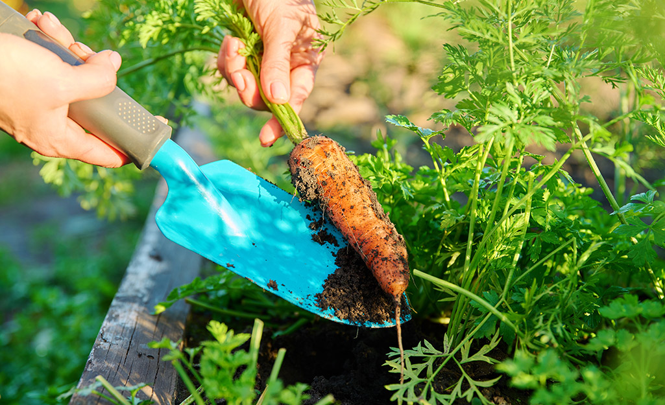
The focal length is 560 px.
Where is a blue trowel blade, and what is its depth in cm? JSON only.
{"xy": [248, 228], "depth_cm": 43.3}
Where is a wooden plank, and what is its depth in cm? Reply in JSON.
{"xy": [139, 303], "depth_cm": 44.9}
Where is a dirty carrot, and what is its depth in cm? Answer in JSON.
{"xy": [334, 184], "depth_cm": 40.2}
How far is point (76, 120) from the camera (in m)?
0.382
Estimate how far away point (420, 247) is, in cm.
40.5
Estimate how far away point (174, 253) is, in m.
0.538
